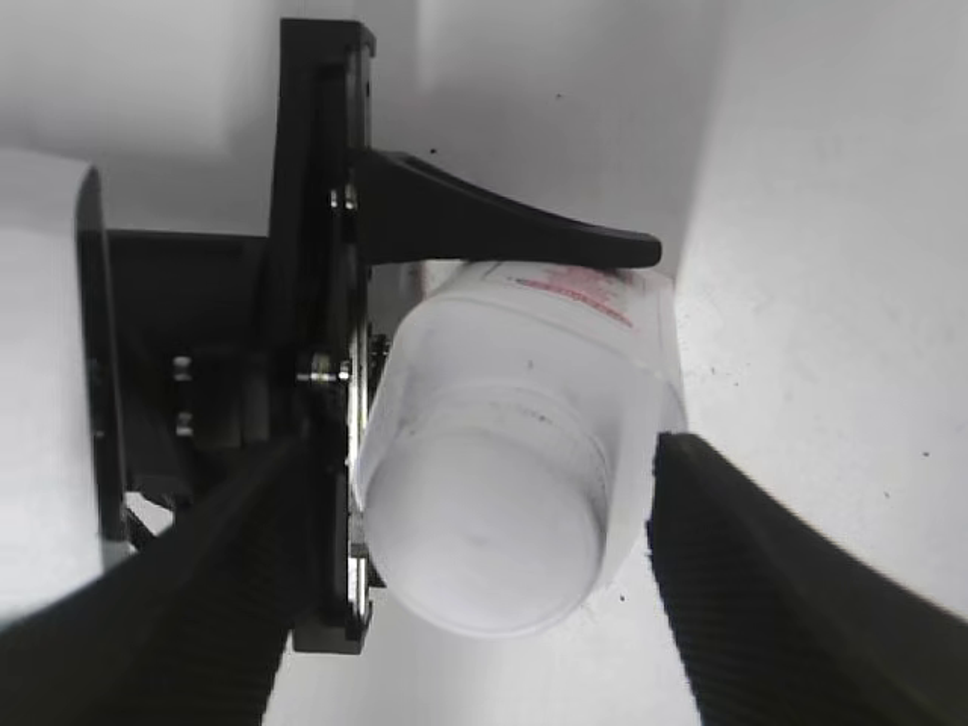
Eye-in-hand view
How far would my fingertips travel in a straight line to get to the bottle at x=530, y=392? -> My estimate: 18 millimeters.
